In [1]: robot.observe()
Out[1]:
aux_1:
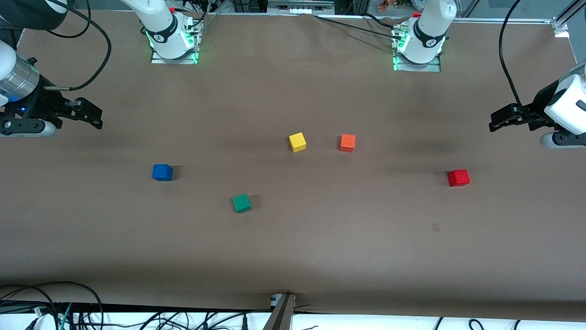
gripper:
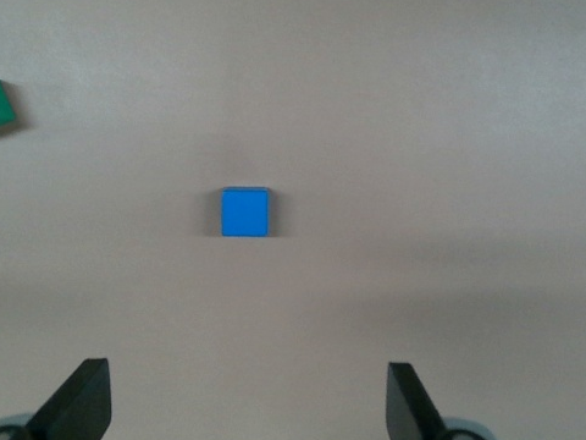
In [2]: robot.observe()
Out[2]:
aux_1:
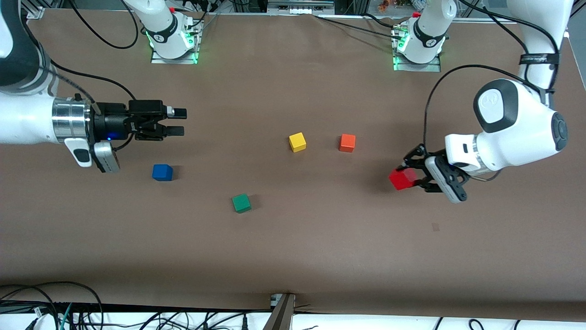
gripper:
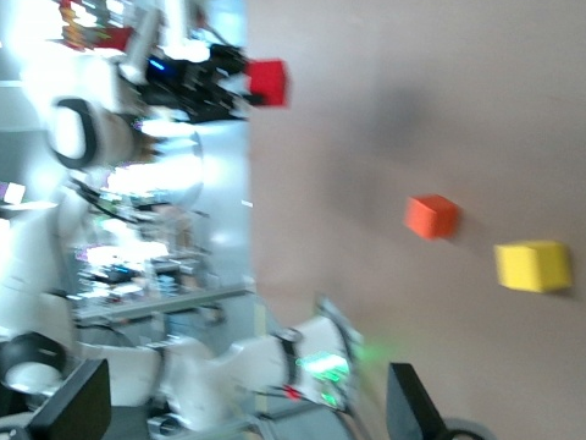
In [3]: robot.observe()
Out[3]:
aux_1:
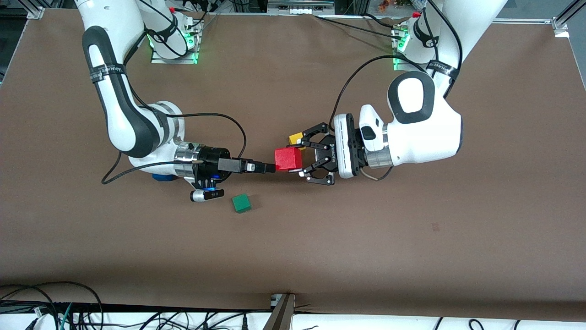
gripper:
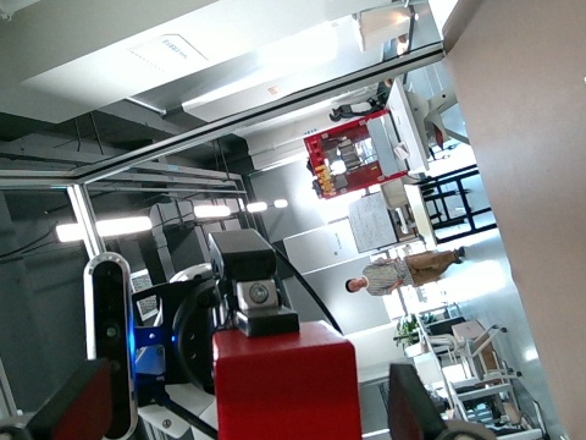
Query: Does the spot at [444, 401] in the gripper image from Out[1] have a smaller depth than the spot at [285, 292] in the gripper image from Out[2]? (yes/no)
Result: Yes
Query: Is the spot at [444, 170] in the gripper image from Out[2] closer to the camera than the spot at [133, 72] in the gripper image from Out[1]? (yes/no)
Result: No
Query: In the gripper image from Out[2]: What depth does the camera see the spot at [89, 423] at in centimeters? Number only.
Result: 13.5
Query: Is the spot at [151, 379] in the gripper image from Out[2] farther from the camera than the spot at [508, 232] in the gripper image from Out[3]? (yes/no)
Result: No
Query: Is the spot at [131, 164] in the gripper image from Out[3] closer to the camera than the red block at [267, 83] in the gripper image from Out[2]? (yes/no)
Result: No
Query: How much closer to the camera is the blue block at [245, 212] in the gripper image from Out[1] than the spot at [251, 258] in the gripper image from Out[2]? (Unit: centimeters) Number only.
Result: 125.6
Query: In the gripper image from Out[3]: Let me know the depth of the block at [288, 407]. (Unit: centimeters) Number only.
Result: 19.0
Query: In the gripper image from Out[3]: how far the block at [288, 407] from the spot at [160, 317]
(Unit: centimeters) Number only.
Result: 14.5
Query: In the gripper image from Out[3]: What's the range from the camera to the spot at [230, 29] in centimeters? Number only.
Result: 311.1
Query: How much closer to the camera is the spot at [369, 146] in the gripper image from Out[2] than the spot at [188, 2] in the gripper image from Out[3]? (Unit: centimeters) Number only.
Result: 181.9
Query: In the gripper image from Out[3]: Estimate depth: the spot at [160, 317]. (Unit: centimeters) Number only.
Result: 30.8
